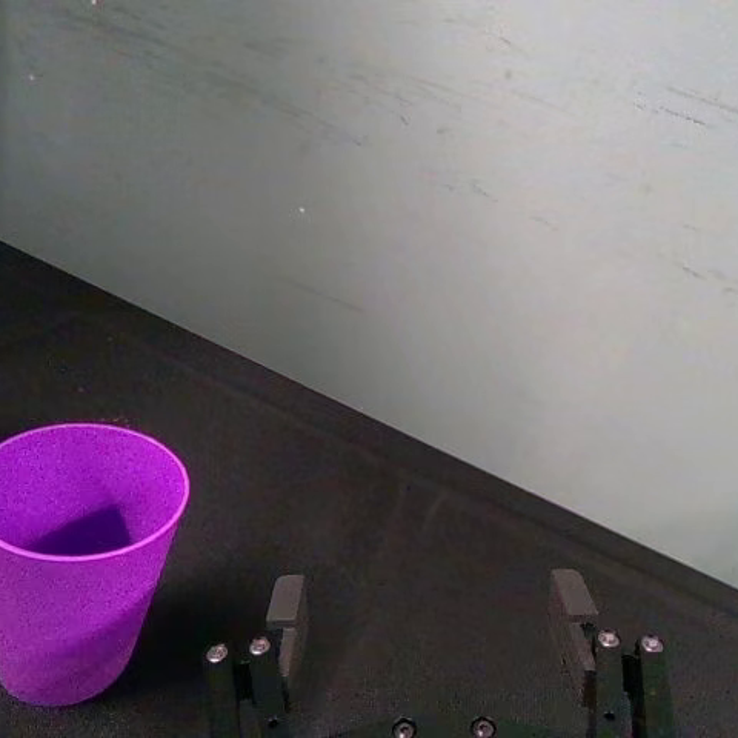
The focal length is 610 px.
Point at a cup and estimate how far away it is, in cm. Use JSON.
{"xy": [71, 561], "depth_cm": 16.4}
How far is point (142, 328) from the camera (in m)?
0.438
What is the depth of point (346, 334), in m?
0.749
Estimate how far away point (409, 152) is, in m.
0.650
